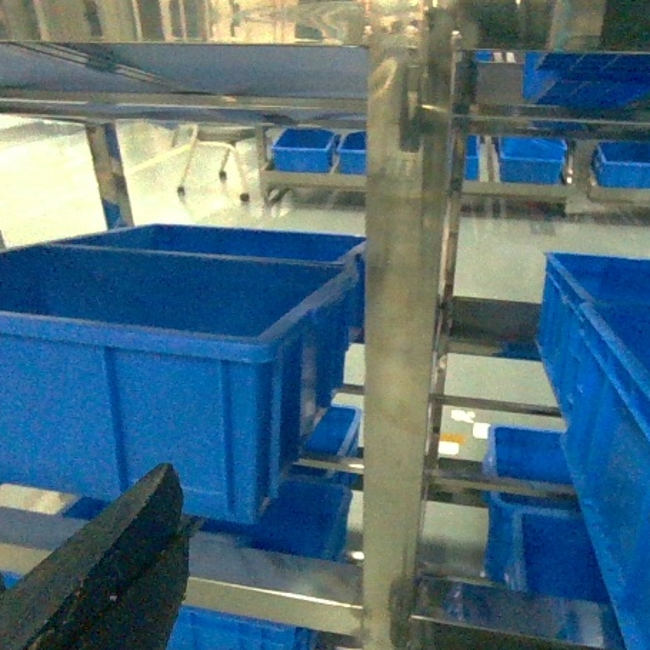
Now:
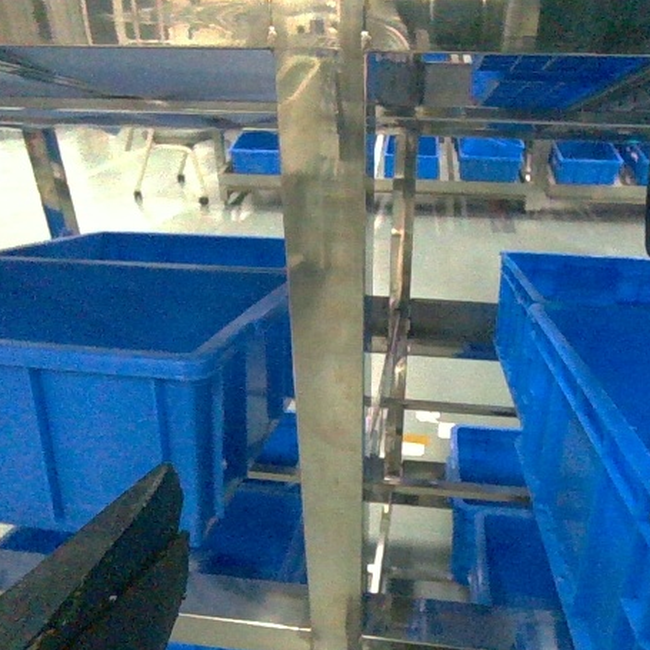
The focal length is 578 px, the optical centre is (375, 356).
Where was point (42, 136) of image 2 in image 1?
[101, 131]
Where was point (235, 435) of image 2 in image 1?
[289, 420]
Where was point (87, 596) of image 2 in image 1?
on the gripper
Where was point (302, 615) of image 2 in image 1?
[353, 592]
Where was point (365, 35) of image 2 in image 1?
[455, 34]
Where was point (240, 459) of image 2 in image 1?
[293, 444]
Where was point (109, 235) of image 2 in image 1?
[161, 227]
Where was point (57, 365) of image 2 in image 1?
[130, 344]
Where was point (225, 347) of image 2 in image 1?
[286, 333]
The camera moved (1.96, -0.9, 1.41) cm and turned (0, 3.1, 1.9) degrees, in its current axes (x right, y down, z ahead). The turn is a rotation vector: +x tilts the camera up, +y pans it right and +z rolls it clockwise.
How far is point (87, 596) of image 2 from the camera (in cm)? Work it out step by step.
Same point in image 1: it moves with the camera, so can't triangulate
Depth by eye ≈ 7.3 cm
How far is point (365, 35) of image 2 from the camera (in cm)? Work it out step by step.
Same point in image 1: (455, 34)
Lens distortion: small
Corrected for the turn = (455, 34) rotated by (0, -3.1, -1.9) degrees = (413, 34)
Disparity in x = 413 − 365 = 48 px
Pixels from centre = 413 − 375 = 38 px
Depth = (focal length × move right − pixels from centre × move ahead) / disparity = (578 × 1.96 − 38 × 1.41) / 48 = (1132.88 − 53.58) / 48 = 1079.3 / 48 = 22.5 cm
